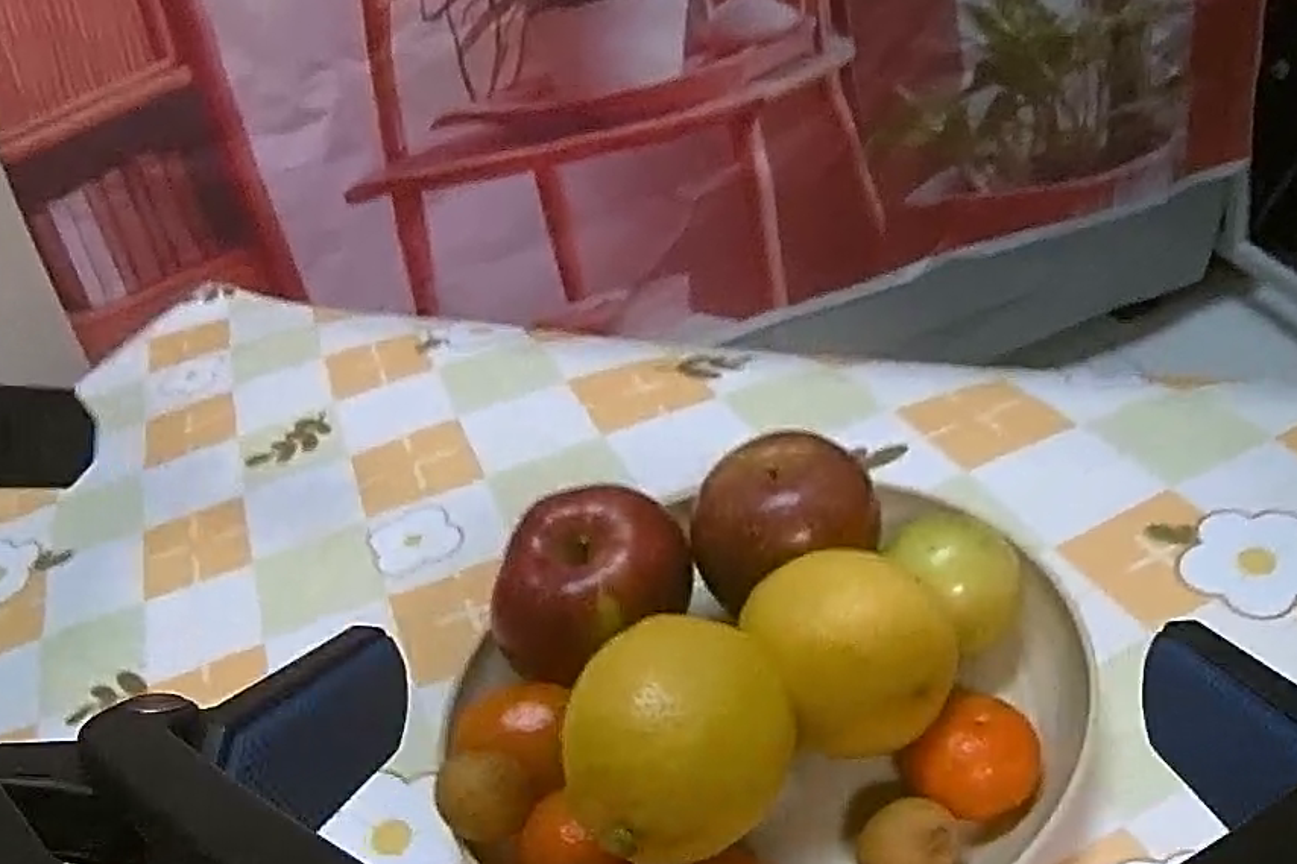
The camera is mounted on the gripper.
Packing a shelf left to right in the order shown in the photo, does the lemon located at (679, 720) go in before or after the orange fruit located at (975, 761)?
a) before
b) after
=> a
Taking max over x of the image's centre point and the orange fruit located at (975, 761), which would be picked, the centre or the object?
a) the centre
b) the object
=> b
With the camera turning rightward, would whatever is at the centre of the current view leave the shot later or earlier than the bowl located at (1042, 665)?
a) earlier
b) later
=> a
